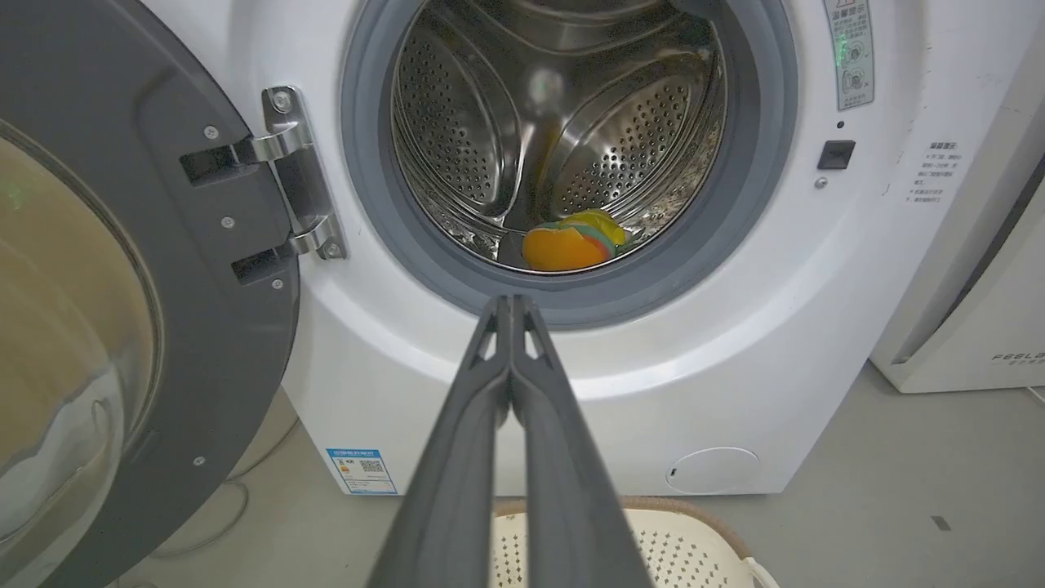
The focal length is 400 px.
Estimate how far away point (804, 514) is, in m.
0.527
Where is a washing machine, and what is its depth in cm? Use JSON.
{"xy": [288, 164], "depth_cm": 30.8}
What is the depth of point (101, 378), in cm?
18.5
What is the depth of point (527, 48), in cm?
59.3
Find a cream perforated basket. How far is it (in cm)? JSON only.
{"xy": [695, 552], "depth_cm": 41.4}
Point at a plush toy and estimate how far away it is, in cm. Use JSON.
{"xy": [571, 243], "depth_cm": 58.1}
